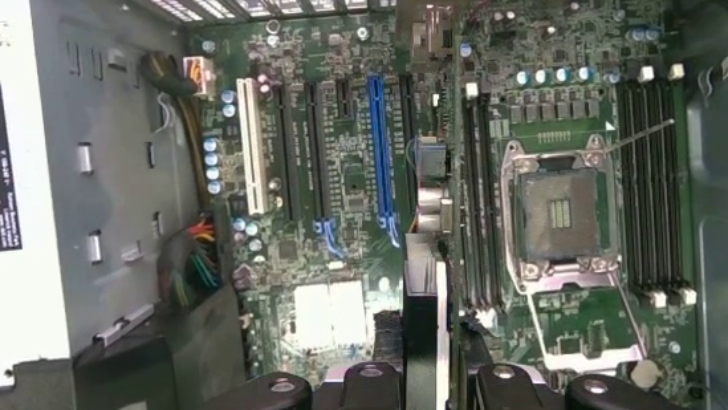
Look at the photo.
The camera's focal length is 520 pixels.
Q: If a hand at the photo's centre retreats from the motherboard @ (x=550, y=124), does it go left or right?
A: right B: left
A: B
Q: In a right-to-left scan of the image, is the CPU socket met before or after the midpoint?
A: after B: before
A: B
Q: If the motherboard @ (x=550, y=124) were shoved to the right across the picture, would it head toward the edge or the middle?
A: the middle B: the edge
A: B
